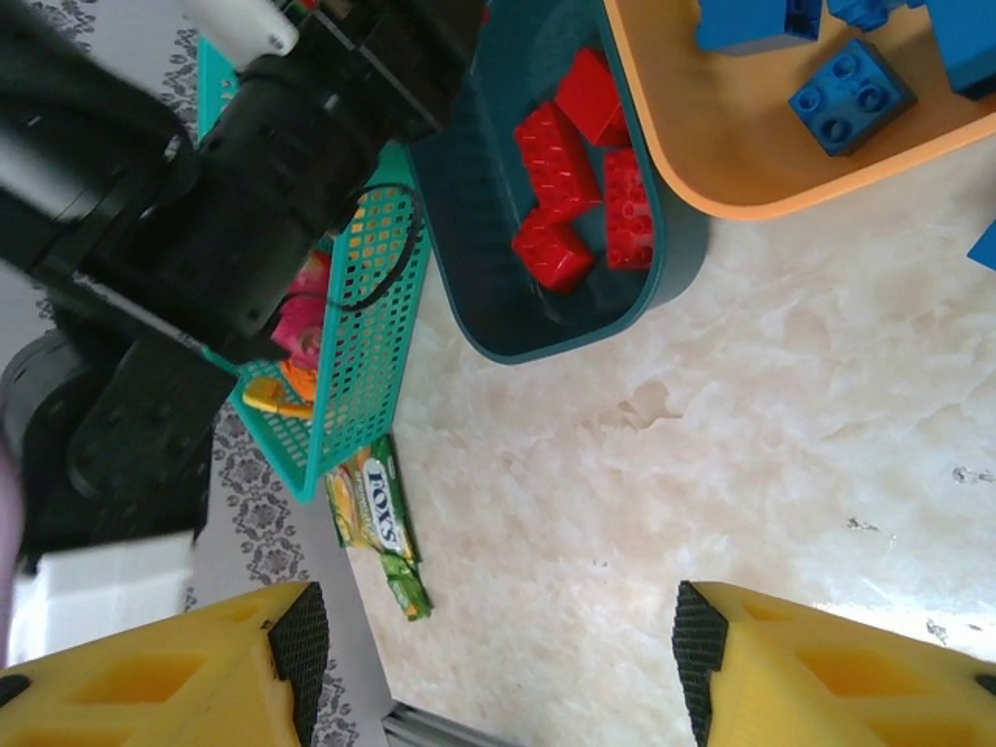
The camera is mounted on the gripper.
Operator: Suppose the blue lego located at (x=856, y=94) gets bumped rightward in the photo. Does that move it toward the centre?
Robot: No
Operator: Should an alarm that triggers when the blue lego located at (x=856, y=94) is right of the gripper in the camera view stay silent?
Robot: No
